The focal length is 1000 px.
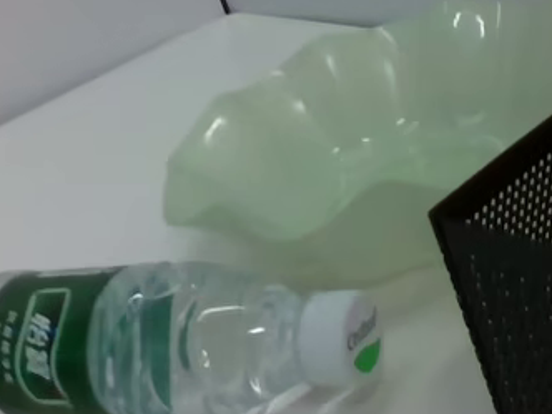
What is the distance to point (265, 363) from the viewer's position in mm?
348

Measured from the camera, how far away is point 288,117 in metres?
0.52

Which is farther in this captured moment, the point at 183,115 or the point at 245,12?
the point at 245,12

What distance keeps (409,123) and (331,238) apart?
0.525 ft

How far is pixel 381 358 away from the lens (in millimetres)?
379

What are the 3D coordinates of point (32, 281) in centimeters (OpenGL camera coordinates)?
(-9.3, -2.9, -40.2)

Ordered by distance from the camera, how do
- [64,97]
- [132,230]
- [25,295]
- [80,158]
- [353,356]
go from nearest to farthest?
[353,356]
[25,295]
[132,230]
[80,158]
[64,97]

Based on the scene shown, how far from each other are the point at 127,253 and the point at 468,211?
326mm

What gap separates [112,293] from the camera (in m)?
0.38

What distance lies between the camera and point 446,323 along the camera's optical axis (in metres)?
0.38

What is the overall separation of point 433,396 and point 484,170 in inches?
5.12

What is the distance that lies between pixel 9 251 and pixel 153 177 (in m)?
0.09

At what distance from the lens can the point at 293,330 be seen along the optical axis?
34.4cm

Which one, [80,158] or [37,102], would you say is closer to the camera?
[80,158]

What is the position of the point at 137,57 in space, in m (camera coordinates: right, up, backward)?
(-0.117, 0.127, -0.865)

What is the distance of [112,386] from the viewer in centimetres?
36.5

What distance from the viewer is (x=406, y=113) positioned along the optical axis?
20.85 inches
